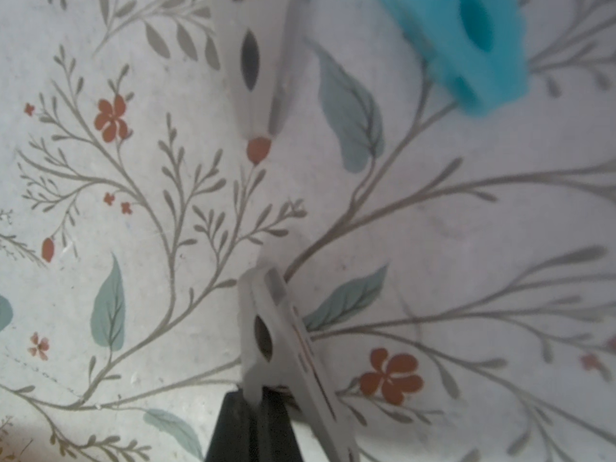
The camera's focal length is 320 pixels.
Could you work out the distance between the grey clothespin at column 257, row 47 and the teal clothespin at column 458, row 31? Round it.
4cm
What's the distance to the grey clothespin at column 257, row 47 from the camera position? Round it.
7cm
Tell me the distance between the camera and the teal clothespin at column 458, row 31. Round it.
7cm
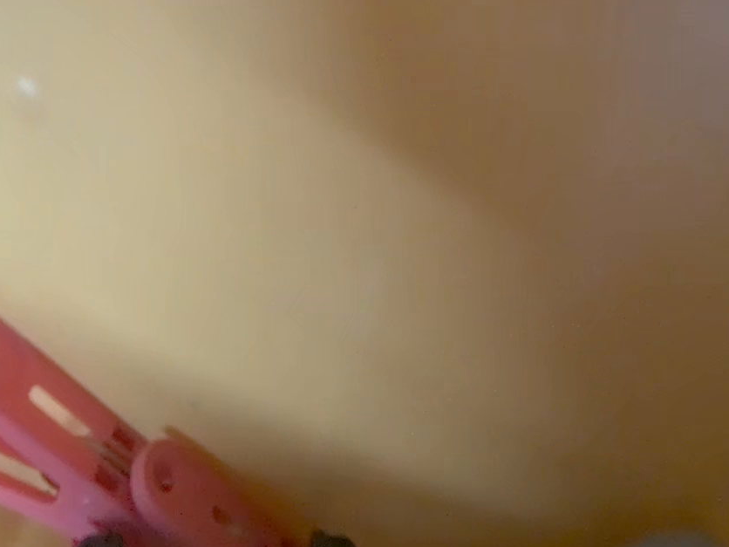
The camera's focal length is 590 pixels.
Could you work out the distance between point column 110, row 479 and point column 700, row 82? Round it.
10cm
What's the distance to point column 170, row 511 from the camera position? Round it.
9cm
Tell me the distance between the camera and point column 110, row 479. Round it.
9cm
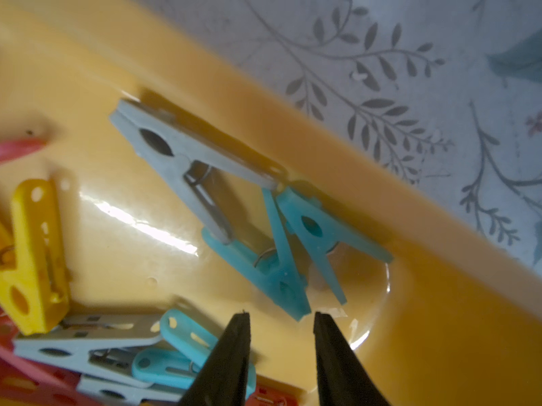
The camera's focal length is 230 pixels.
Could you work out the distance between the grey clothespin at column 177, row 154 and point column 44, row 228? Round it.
6cm
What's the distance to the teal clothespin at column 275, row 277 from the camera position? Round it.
9cm
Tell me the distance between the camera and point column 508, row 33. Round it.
8cm
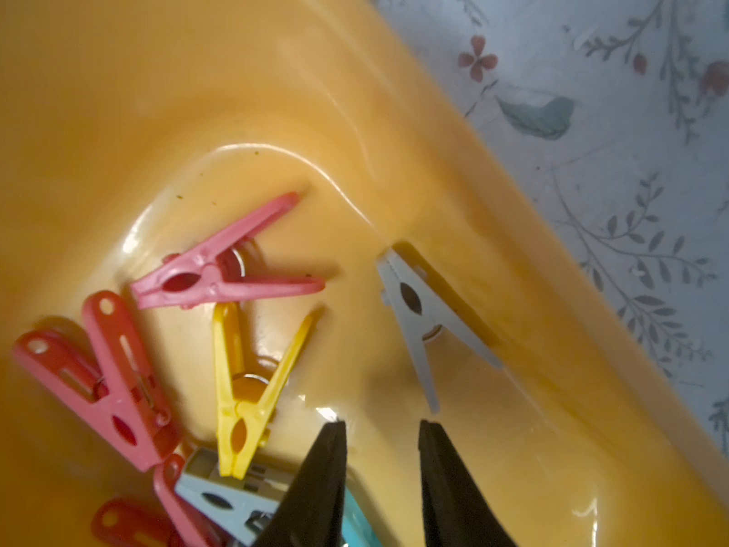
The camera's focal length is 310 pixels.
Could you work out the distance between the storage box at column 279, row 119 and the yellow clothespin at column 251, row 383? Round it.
8cm
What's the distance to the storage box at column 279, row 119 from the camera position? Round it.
10cm
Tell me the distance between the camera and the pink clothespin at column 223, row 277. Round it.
10cm
